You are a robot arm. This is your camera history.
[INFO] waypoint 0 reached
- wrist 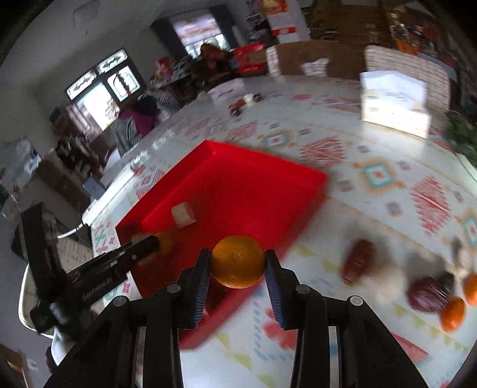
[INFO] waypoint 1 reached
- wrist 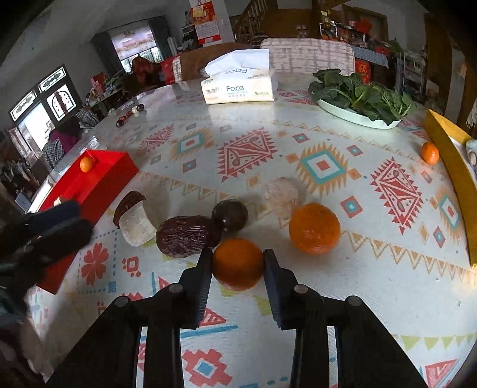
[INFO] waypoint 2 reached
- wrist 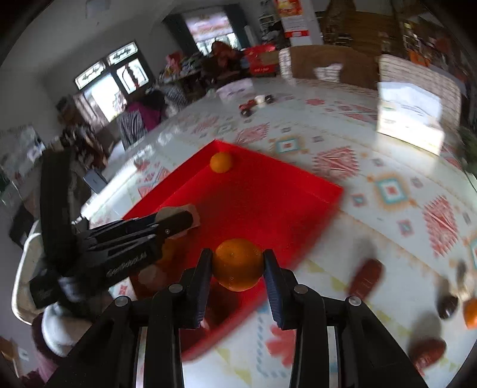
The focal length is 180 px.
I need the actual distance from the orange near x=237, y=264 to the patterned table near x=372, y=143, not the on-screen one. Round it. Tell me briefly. That's roughly 0.30 m.
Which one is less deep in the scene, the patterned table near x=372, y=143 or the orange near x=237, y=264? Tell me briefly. It's the orange.
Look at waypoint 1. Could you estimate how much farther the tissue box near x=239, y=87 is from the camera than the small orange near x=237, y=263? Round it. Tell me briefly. Close to 0.18 m.
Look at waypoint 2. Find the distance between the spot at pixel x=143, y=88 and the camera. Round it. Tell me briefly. Close to 3.81 m.
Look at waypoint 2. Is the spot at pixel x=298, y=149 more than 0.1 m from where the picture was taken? Yes
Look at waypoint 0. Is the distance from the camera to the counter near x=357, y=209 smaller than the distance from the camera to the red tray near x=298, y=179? Yes
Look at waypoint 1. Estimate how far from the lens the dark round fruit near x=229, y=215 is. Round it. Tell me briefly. Around 0.14 m.
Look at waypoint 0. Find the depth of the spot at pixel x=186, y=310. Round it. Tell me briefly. 0.07 m from the camera.
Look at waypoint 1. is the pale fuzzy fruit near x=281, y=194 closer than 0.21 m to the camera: Yes
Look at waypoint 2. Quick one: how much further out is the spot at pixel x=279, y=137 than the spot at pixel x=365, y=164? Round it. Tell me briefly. By about 0.10 m.
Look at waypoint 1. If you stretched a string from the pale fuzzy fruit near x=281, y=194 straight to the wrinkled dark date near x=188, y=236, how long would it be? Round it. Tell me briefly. Somewhere around 0.08 m.
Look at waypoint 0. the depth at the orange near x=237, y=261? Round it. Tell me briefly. Estimated at 0.10 m.
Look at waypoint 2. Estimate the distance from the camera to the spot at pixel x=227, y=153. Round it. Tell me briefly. Roughly 0.28 m.
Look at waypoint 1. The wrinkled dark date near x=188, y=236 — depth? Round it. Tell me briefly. I'd estimate 0.12 m.
